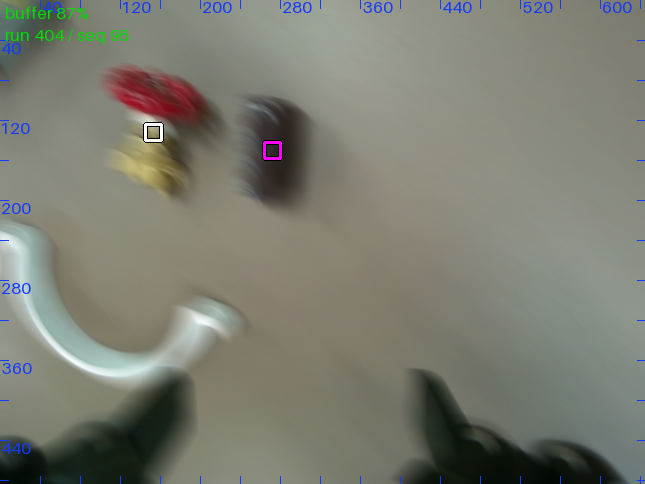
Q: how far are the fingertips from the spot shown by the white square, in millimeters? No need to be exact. about 191mm
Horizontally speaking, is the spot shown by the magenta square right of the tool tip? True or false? false
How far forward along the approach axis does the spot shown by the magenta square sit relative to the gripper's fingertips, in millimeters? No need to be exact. about 85mm
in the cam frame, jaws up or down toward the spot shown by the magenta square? up
